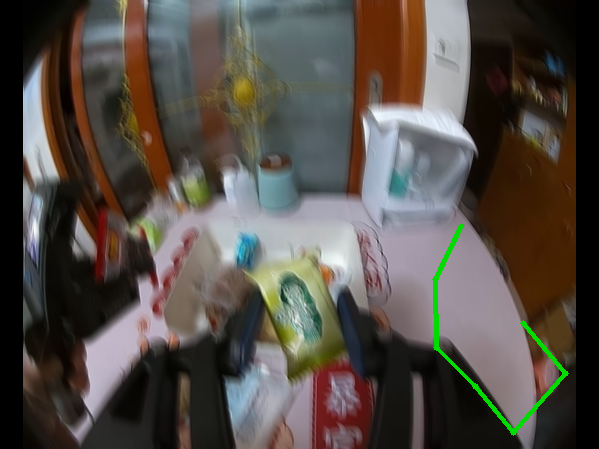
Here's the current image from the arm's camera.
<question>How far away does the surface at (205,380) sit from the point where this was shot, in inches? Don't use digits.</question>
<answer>Two inches.</answer>
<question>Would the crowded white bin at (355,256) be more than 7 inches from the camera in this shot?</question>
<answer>Yes.</answer>
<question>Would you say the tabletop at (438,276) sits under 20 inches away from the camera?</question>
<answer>Yes.</answer>
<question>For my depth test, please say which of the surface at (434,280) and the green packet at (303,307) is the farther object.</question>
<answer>The surface at (434,280).</answer>
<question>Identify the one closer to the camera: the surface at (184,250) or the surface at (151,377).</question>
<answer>The surface at (151,377).</answer>
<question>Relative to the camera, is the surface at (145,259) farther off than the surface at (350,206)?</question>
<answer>No.</answer>
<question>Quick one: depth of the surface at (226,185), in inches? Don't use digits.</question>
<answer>Twenty-two inches.</answer>
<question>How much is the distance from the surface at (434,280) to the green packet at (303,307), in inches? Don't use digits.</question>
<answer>Sixteen inches.</answer>
